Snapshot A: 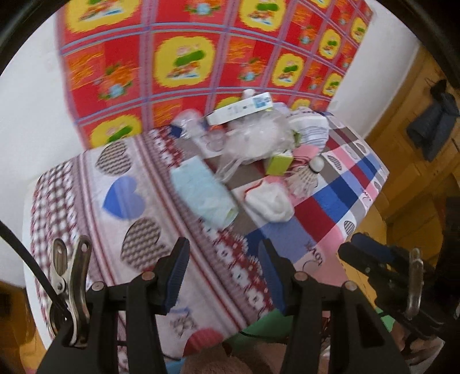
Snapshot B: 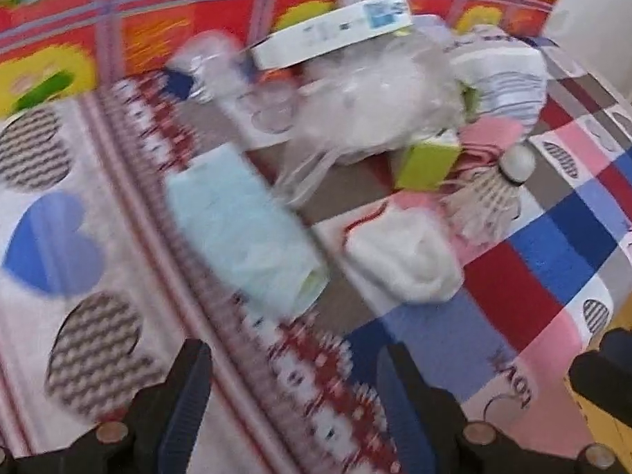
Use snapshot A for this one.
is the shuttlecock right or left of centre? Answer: Right.
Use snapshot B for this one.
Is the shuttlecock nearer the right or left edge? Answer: Right.
